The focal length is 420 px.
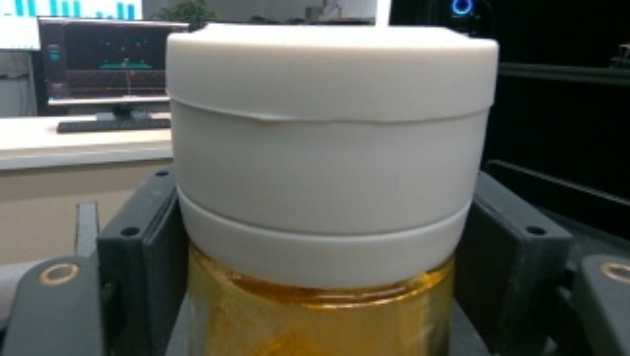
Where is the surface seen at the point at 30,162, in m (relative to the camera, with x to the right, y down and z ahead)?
(-0.862, -0.046, 1.202)

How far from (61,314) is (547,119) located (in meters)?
1.248

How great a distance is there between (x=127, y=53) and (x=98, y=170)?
535 mm

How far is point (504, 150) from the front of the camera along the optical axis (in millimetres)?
1236

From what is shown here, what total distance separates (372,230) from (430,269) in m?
0.016

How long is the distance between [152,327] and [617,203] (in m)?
0.362

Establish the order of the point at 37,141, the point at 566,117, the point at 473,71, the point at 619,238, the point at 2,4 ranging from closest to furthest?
1. the point at 473,71
2. the point at 619,238
3. the point at 566,117
4. the point at 37,141
5. the point at 2,4

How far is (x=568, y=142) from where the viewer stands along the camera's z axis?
1093 millimetres

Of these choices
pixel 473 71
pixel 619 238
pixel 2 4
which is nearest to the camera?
pixel 473 71

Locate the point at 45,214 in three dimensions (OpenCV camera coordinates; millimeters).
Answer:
(-854, 118, 1272)

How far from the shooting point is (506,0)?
111.3cm

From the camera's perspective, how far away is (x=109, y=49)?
1536 mm

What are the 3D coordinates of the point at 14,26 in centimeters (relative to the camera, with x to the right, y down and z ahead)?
(-252.9, -127.6, 328.2)

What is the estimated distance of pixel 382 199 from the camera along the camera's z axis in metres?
0.063

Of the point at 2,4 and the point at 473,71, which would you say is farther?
the point at 2,4

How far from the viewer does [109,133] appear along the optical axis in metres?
1.434

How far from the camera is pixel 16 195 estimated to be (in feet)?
4.010

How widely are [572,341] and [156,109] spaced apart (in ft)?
5.909

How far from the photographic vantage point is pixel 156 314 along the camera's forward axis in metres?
0.075

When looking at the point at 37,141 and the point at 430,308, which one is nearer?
the point at 430,308

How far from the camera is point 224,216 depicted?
0.067 metres

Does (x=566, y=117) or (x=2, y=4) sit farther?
(x=2, y=4)

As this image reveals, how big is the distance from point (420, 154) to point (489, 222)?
0.094 feet
